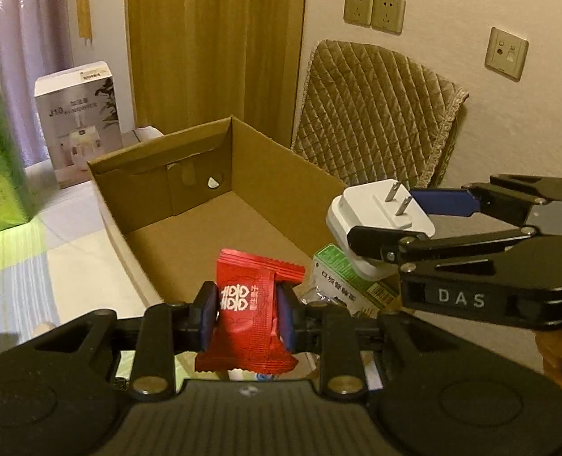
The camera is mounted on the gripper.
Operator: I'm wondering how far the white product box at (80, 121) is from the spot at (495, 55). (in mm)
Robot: 777 mm or so.
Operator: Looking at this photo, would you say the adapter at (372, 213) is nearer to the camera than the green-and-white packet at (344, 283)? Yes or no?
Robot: yes
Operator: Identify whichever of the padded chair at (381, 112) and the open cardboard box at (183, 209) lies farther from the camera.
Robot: The padded chair.
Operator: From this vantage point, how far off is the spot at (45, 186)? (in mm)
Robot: 492 mm.
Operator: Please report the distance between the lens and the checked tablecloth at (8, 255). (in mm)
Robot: Depth: 366 mm.
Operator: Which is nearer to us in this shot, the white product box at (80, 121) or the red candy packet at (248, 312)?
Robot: The red candy packet sits closer.
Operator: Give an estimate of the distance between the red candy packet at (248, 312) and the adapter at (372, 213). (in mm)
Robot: I get 110 mm.
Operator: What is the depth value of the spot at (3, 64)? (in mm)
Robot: That's 850 mm.
